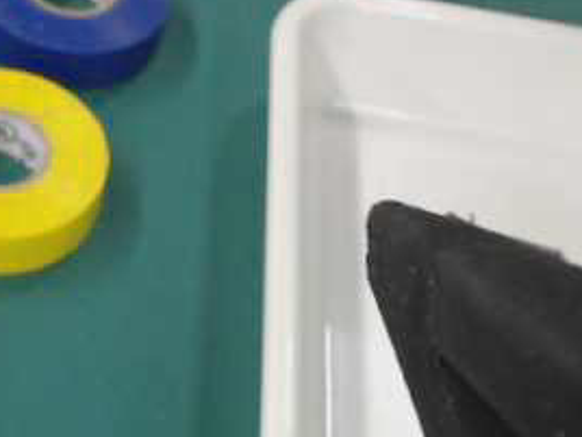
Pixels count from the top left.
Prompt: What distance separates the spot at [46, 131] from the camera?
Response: Approx. 44.9 centimetres.

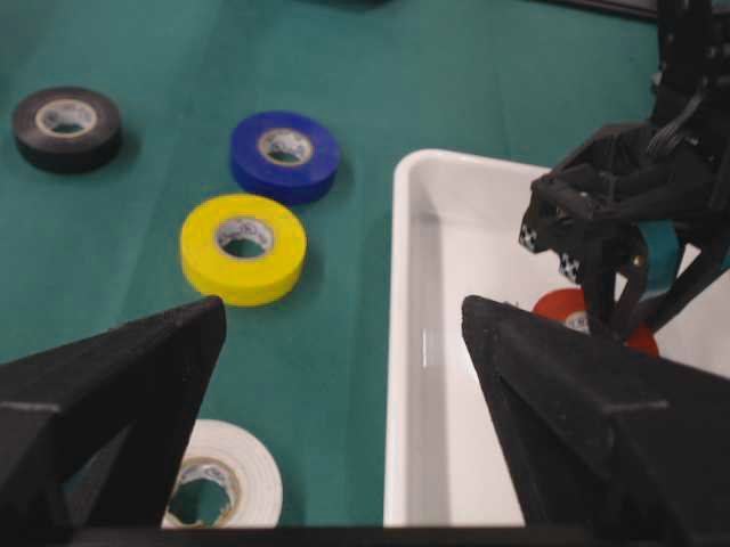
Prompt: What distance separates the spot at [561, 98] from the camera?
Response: Approx. 60.6 centimetres.

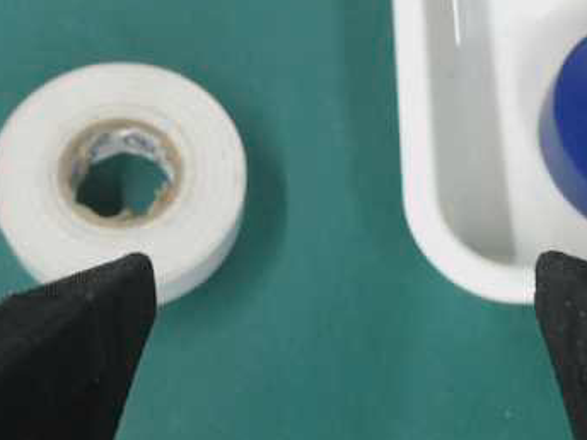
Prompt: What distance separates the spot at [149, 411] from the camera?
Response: Approx. 32.4 centimetres.

